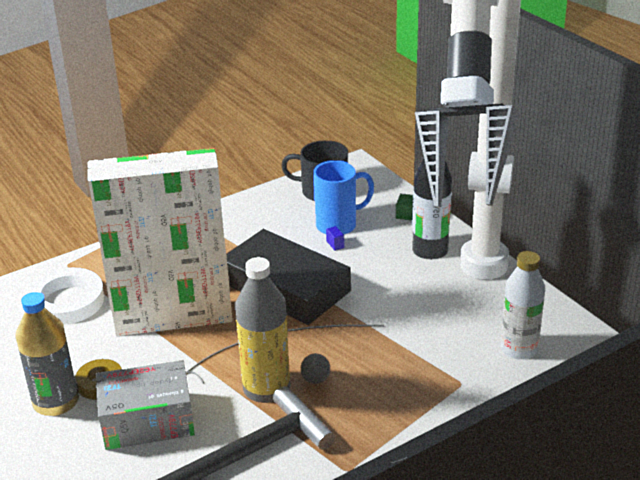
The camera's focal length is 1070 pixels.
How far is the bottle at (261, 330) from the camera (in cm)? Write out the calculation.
Physical size ≈ 6.4 cm
Edge pixels: (238, 332), (286, 328)
Size in pixels = √((286 − 238)² + (332 − 328)²) = 48 px
Distance from the camera = focal length × physical size ÷ size in pixels = 1070 × 6.4 ÷ 48 = 142.7 cm
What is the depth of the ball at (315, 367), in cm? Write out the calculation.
Physical size ≈ 4.0 cm
Edge pixels: (305, 378), (325, 358)
Size in pixels = √((325 − 305)² + (378 − 358)²) = 28 px
Distance from the camera = focal length × physical size ÷ size in pixels = 1070 × 4.0 ÷ 28 = 152.9 cm
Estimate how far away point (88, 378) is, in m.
1.508
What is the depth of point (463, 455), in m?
1.158
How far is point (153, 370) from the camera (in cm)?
145.4
